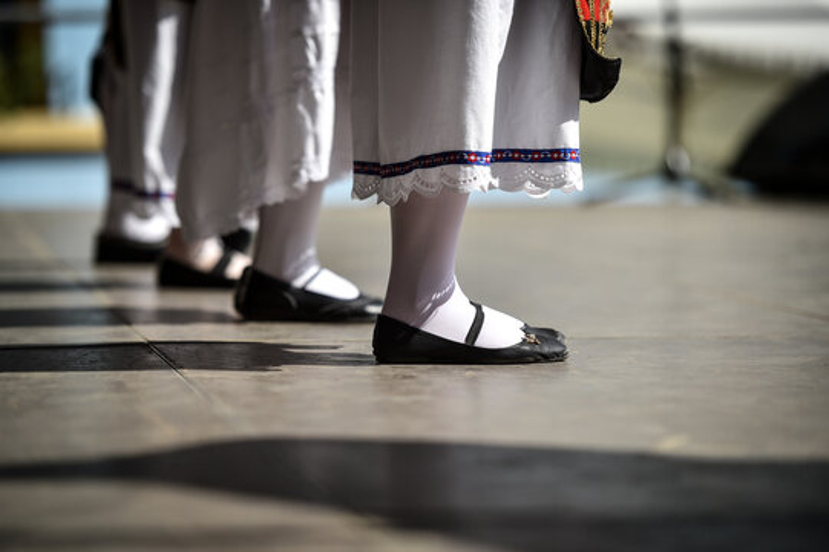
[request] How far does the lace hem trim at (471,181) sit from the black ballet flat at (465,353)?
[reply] roughly 0.23 metres
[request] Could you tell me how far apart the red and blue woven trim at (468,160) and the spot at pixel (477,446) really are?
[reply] That's roughly 0.48 metres.
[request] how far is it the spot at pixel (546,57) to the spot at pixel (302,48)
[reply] It's about 0.47 metres.
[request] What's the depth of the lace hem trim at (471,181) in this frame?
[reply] Depth: 2.33 metres.
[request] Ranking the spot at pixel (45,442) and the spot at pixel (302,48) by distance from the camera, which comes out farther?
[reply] The more distant is the spot at pixel (302,48).
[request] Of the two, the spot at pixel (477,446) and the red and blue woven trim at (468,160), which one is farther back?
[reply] The red and blue woven trim at (468,160) lies farther out.
